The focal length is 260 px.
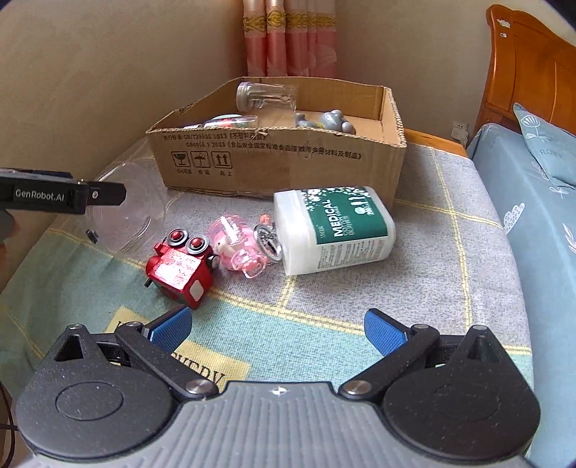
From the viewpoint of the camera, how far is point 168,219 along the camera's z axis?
10.09 inches

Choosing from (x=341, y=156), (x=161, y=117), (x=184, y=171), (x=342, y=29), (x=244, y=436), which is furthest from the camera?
(x=342, y=29)

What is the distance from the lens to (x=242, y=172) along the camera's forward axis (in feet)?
0.809

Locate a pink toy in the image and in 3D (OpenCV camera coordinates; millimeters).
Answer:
(239, 248), at (-28, 2, 191)

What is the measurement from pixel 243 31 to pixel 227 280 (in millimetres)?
765

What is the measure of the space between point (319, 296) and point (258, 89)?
34.1cm

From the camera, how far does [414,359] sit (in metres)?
0.068

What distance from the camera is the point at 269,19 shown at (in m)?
0.493

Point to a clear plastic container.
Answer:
[126, 212]

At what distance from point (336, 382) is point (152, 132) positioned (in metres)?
0.272

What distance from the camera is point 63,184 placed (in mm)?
121

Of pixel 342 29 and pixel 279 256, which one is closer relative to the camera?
pixel 279 256

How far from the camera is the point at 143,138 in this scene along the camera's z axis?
1.321ft

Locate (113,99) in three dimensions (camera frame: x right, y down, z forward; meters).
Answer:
(-0.272, -0.243, 0.331)

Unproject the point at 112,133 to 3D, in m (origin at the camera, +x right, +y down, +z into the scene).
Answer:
(-0.276, -0.188, 0.356)

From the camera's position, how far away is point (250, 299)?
19.2 centimetres

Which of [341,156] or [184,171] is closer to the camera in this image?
[341,156]

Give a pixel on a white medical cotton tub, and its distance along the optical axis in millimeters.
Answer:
(334,227), 179 millimeters

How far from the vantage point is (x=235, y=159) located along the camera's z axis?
237mm

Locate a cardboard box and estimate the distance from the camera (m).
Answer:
(280, 158), 0.225 m

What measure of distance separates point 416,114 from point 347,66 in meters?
0.413
